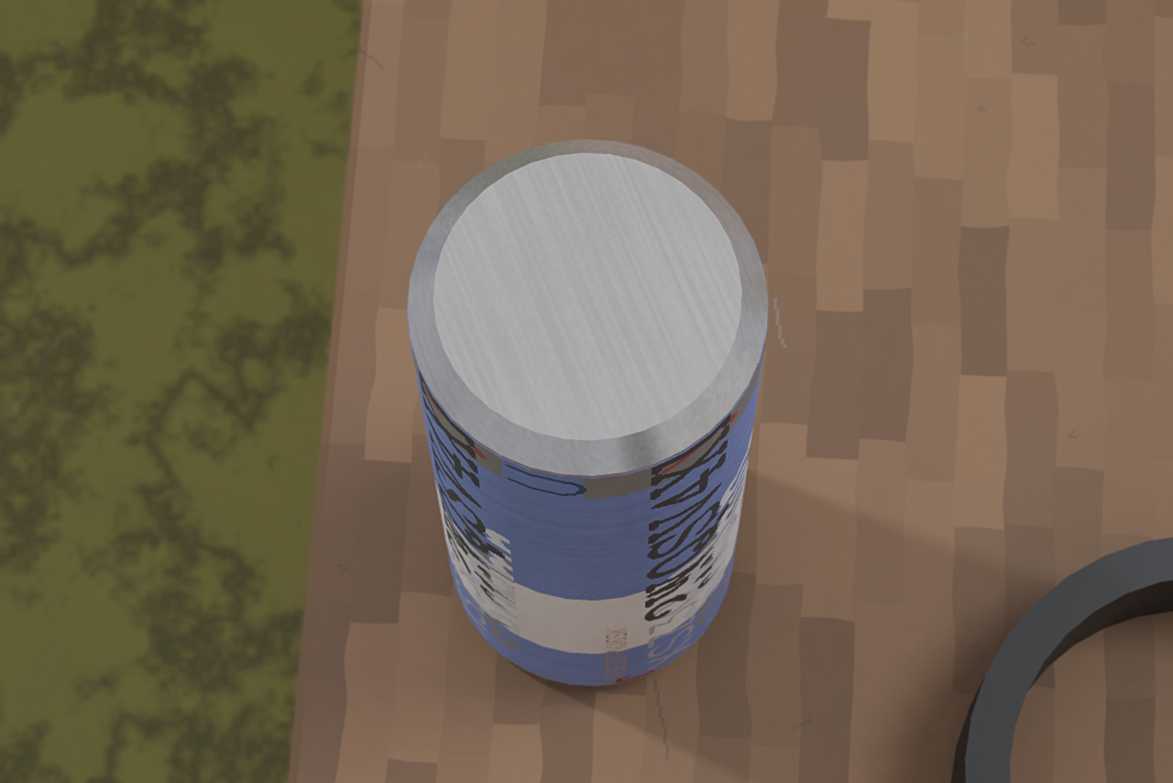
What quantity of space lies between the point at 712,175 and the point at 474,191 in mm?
151

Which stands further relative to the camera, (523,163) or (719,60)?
(719,60)

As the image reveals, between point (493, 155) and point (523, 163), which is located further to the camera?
point (493, 155)

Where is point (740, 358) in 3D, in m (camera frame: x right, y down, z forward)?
(0.022, -0.005, 0.425)

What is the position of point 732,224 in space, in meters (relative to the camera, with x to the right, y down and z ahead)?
(0.022, -0.025, 0.432)

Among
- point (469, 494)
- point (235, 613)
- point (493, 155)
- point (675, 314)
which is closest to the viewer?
point (675, 314)

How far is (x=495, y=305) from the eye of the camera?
42.6 centimetres

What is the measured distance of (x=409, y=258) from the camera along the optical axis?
0.573 m

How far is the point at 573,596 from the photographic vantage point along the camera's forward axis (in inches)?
18.99

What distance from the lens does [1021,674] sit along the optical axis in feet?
1.705

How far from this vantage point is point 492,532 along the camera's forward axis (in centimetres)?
46.4

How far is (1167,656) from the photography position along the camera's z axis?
545 millimetres

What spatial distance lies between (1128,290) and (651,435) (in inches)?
7.09

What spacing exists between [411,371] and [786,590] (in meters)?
0.084

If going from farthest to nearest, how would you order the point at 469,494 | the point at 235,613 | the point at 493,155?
the point at 235,613
the point at 493,155
the point at 469,494

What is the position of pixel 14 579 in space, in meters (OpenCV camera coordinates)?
(-0.254, 0.084, 1.299)

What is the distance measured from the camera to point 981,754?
515mm

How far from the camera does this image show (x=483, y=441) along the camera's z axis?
0.423 meters

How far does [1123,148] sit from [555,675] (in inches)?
6.16

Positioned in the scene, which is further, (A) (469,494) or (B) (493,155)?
(B) (493,155)

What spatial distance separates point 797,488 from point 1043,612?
0.057 meters

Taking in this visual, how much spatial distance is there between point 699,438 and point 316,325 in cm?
92.7

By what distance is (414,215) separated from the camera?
576 mm
